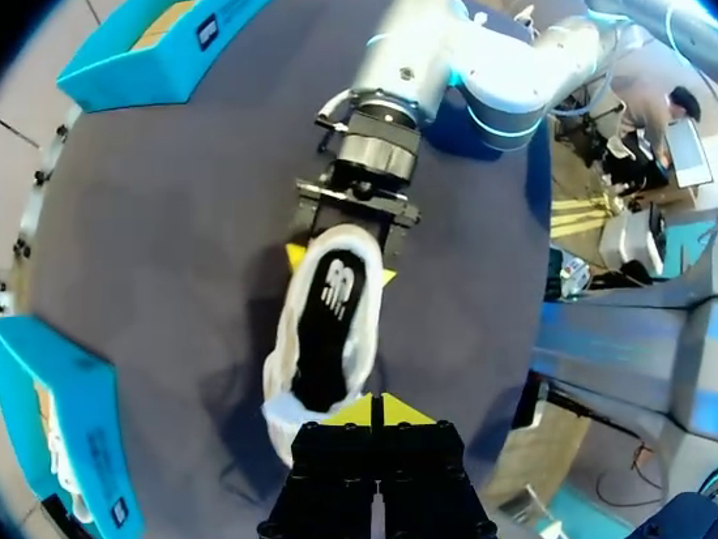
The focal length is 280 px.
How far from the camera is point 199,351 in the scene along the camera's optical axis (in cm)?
29.8

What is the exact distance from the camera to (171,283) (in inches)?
11.74

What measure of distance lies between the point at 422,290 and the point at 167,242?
1.135ft

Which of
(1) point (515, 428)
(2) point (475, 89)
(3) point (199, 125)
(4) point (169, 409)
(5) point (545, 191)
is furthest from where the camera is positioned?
(1) point (515, 428)

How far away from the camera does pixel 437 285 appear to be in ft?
1.169

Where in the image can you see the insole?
(327, 329)

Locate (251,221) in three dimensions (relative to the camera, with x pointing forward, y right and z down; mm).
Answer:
(323, -134, -61)

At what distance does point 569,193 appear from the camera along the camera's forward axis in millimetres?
1380

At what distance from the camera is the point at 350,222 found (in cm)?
34.3

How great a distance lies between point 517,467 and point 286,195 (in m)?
1.915

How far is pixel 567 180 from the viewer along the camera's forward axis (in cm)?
138.5

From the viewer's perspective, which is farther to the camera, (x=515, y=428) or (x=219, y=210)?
(x=515, y=428)

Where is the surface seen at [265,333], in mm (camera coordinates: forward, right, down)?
(316, -114, 76)

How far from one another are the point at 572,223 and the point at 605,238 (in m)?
0.390

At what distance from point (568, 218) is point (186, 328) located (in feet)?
6.261

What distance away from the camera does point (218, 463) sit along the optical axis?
28.4 cm

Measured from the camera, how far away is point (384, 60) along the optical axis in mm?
211

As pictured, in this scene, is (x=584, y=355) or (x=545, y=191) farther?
(x=584, y=355)
